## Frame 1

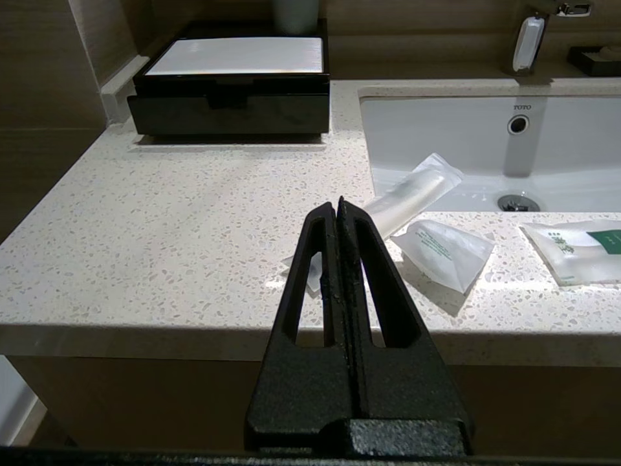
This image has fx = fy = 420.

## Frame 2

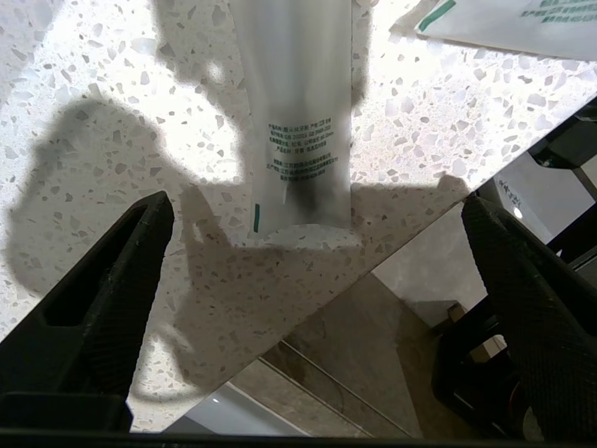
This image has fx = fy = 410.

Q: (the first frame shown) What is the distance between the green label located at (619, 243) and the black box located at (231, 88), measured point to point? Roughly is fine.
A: approx 38 centimetres
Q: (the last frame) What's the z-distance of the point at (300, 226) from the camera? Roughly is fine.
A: Its depth is about 15 centimetres.
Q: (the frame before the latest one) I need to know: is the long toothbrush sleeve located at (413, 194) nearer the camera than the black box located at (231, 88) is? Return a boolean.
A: True
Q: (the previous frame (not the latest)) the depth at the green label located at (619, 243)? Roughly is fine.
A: Its depth is about 32 centimetres.
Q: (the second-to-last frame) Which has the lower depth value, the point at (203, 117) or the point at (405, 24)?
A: I'd say the point at (203, 117).
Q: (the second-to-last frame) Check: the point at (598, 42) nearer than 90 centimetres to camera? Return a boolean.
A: True
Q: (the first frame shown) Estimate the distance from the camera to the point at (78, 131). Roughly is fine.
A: Roughly 51 centimetres.
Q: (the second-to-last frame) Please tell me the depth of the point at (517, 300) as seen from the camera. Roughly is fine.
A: The depth is 28 centimetres.
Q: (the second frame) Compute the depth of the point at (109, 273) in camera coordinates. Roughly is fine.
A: The camera is 9 centimetres from the point at (109, 273).
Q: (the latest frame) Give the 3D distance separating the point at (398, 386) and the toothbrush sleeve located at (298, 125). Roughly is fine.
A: Around 80 centimetres.
